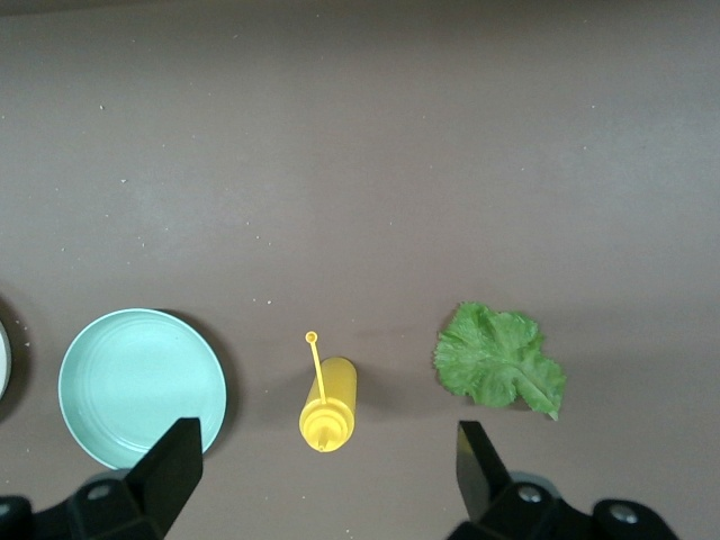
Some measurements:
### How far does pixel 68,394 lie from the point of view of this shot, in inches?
20 in

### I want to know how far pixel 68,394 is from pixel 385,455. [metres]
0.38 m

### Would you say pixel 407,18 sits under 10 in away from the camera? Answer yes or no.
No

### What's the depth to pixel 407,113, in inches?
19 in

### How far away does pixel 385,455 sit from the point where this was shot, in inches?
20 in

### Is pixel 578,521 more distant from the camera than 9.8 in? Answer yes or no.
No

